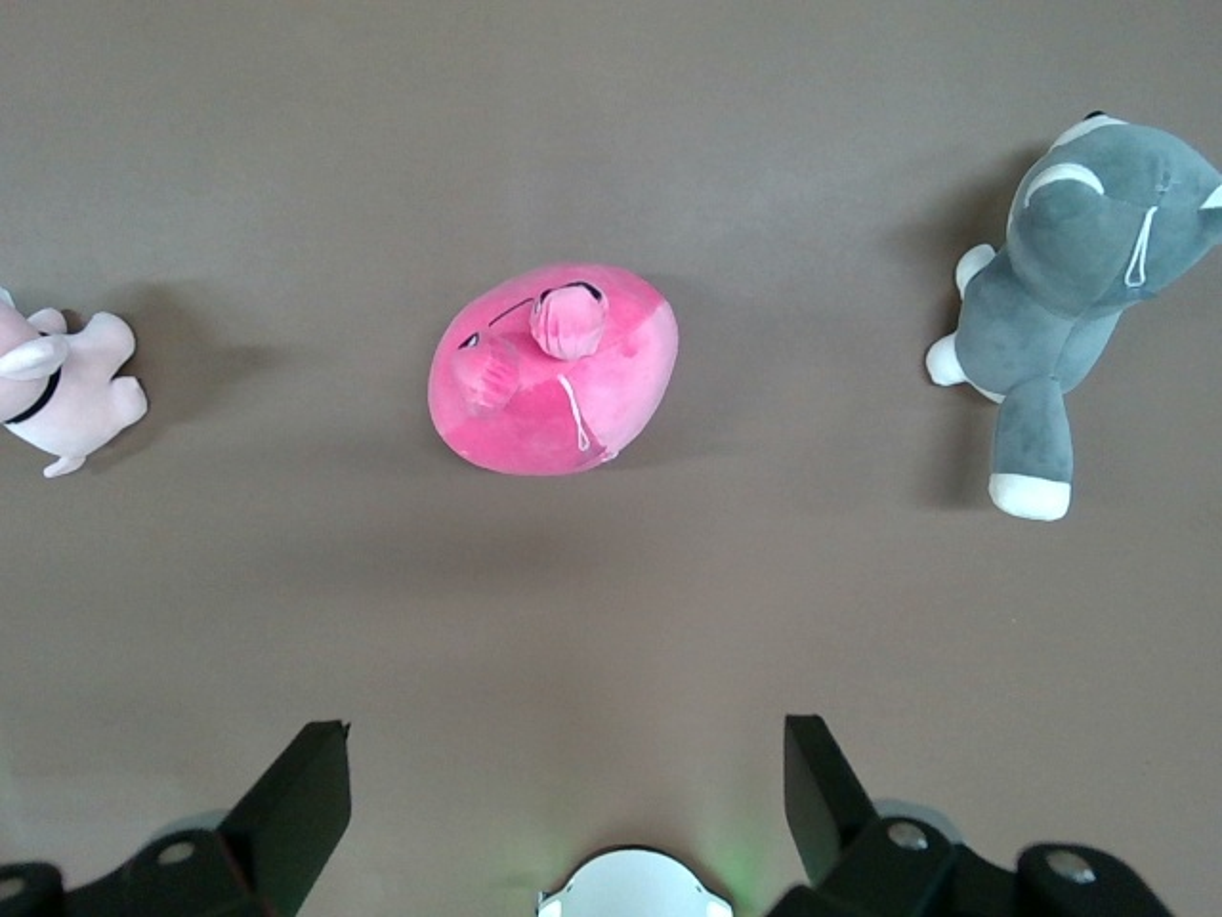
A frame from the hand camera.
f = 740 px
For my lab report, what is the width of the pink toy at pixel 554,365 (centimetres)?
about 16.8 cm
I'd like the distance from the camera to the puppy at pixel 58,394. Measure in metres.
about 0.560 m
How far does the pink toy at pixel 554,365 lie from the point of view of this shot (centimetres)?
about 46.2 cm
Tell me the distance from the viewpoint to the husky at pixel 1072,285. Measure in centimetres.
about 46.3 cm
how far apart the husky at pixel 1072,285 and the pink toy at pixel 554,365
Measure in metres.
about 0.331 m
